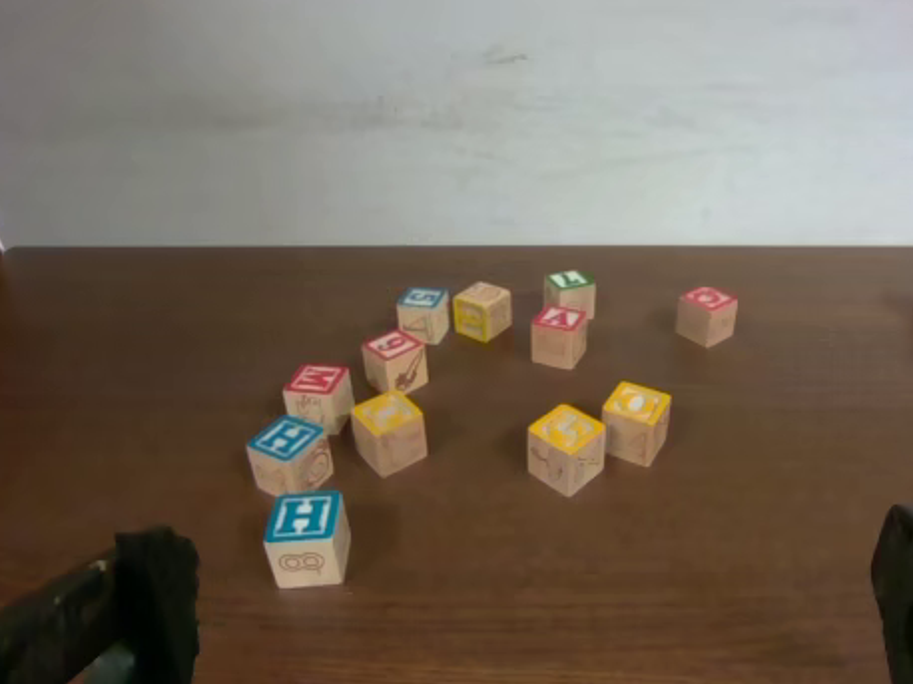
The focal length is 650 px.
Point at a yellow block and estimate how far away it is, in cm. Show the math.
Position in the image: (387, 409)
Edges: (364, 423), (408, 401)
Span in pixels = √((408 − 364)² + (423 − 401)²) = 49 px
True span ≈ 2.7 cm
Depth = focal length × true span / span in pixels = 650 × 2.7 / 49 = 35.8 cm
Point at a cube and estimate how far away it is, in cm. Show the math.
Position in the image: (307, 527)
Edges: (306, 491), (306, 585)
Span in pixels = 585 − 491 = 94 px
True span ≈ 4.1 cm
Depth = focal length × true span / span in pixels = 650 × 4.1 / 94 = 28.4 cm
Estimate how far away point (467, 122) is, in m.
0.58
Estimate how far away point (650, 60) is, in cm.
54.3
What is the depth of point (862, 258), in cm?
59.0
